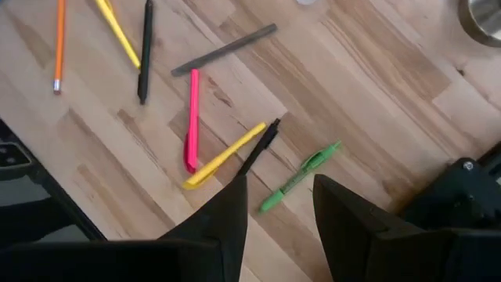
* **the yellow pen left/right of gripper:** Left
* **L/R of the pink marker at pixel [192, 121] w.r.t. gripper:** Left
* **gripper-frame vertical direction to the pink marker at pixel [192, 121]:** Down
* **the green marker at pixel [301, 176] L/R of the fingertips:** Right
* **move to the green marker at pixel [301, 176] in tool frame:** 0.050 m to the right; 0.101 m down; 0.194 m forward
